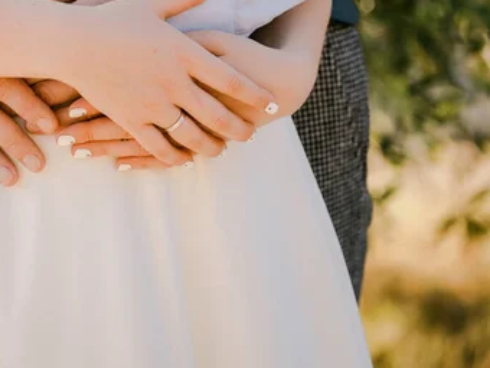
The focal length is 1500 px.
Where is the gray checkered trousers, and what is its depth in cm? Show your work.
Location: (342, 140)
Endpoints: (333, 22), (356, 296)
Size in the image = √((356 - 333)² + (296 - 22)²) = 275 px
True size ≈ 26.0 cm
Depth = focal length · true size / size in the image = 1500 · 26.0 / 275 = 141.8 cm
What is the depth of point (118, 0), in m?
1.108
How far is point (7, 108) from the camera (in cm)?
116.8
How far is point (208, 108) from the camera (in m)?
1.116
